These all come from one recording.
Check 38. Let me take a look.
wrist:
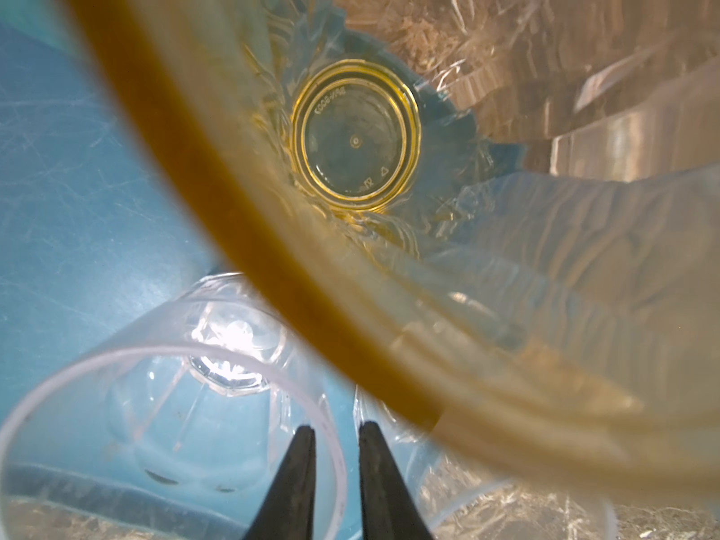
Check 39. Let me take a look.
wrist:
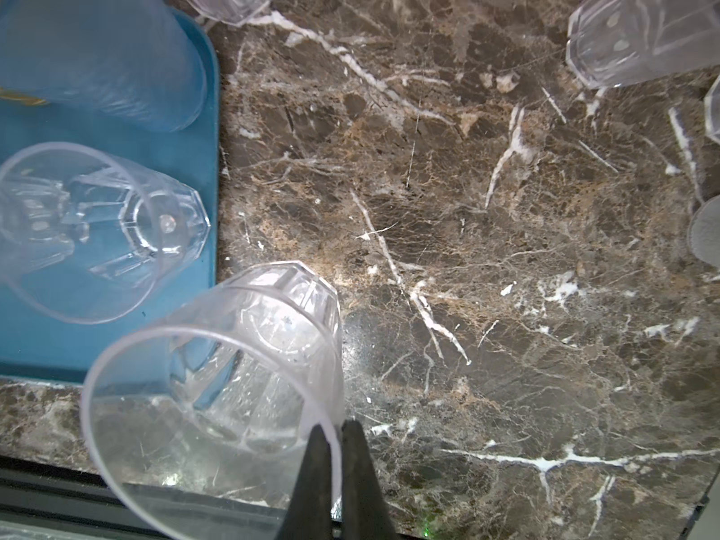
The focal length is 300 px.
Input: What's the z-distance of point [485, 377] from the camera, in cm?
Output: 27.8
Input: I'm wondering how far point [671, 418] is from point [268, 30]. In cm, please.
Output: 46.0
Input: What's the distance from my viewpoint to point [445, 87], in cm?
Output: 22.5
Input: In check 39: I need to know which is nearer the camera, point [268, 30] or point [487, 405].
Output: point [268, 30]
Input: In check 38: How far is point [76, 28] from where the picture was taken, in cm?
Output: 11.1
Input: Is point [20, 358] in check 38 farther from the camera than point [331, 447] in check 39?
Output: Yes.
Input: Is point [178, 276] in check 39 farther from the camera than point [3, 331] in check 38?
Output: Yes.
